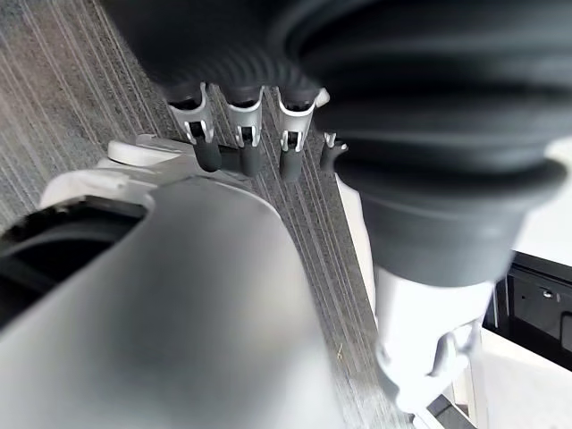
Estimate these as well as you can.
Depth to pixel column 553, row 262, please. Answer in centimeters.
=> The depth is 29.7 centimeters.
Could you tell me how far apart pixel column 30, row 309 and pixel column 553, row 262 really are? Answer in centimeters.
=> About 42.5 centimeters apart.
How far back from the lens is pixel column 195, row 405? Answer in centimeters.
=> Roughly 8.8 centimeters.
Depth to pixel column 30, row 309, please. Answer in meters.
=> Close to 0.097 meters.
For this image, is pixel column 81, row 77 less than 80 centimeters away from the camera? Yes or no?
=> Yes.
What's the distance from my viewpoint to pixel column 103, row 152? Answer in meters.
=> Depth: 0.558 meters.
